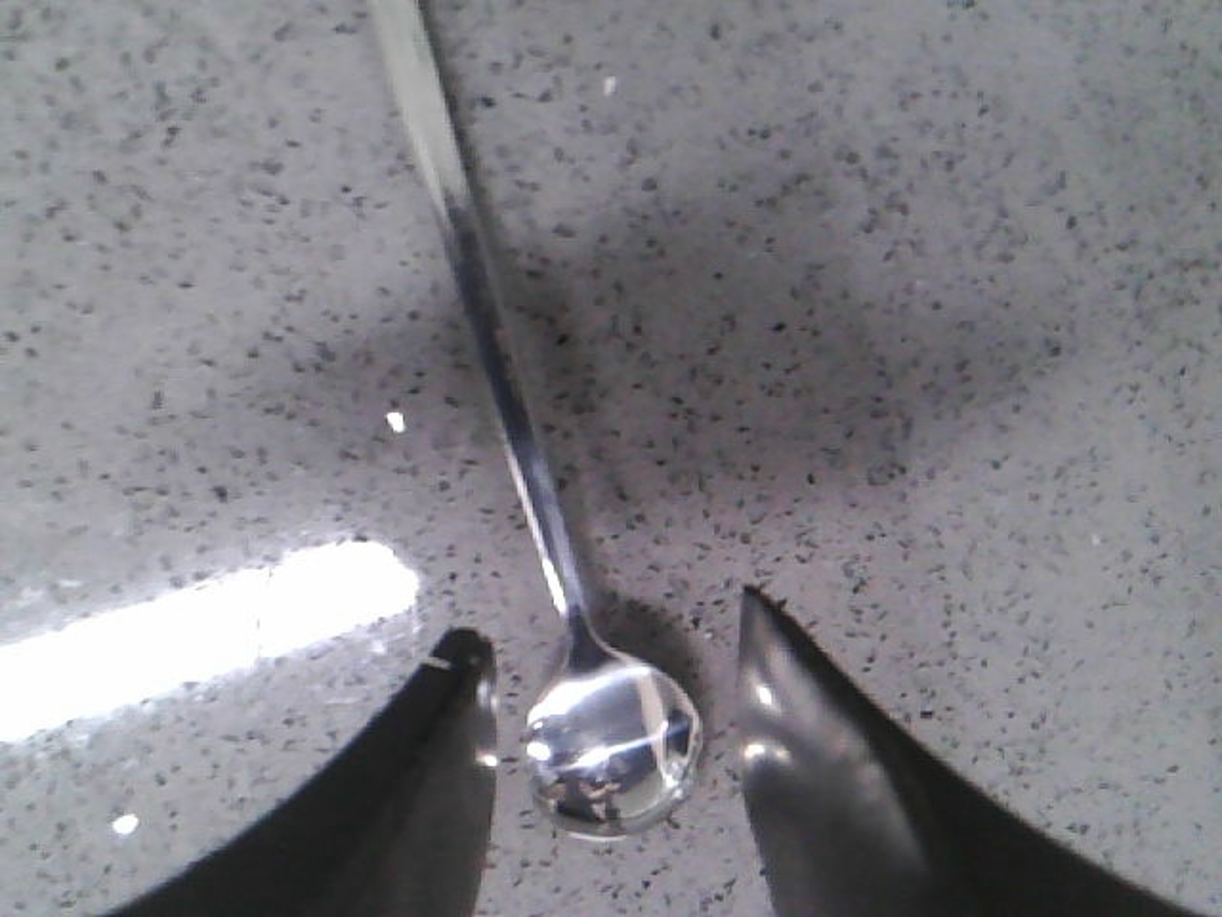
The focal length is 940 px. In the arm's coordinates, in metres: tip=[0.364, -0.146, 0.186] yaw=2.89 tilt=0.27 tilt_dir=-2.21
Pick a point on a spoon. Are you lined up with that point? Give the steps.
Spoon: at (575, 652)
Spot straight below the gripper: (587, 554)
Gap right in the picture ≈ -0.003 m
Gap up in the picture ≈ -0.019 m
Picture right, in the arm's axes = (cos(yaw), sin(yaw)) = (cos(2.89), sin(2.89)) = (-0.969, 0.249)
Picture up, in the arm's axes = (-sin(yaw), cos(yaw)) = (-0.249, -0.969)
Move = gap right × picture right + gap up × picture up = -0.003 × (-0.969, 0.249) + (-0.019) × (-0.249, -0.969) = (0.008, 0.018) m
Target = tip + move = (0.364, -0.146) + (0.008, 0.018) = (0.372, -0.128) m
Length of the move = √(0.008² + 0.018²) = 0.01970 m
Lined up (within 0.02 m)? 0.01970 < 0.02, so yes
